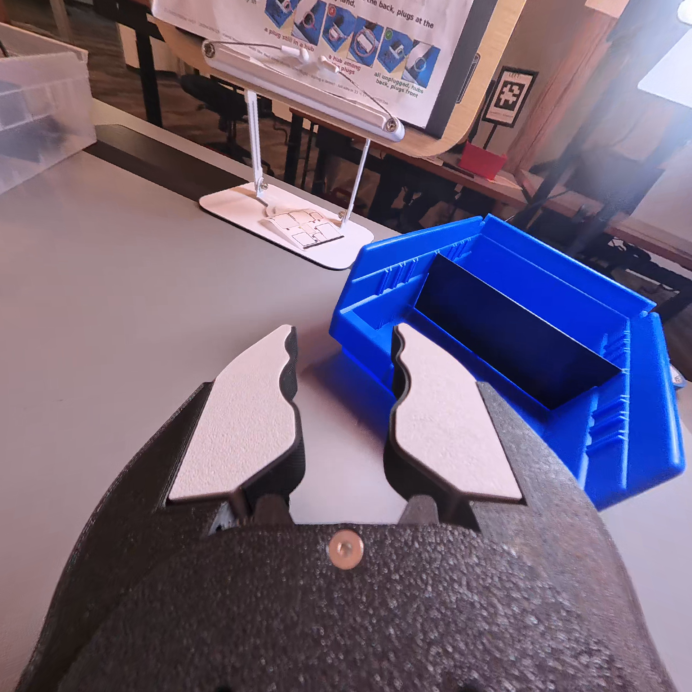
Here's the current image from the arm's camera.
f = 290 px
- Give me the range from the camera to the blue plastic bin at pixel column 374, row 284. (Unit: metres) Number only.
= 0.25
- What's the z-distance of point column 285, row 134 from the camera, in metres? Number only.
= 3.77
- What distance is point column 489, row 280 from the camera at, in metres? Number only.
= 0.41
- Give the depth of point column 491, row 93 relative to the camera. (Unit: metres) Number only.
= 2.10
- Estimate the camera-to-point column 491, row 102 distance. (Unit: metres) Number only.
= 2.15
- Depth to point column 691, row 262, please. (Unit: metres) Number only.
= 1.28
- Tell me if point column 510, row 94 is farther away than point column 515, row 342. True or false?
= true
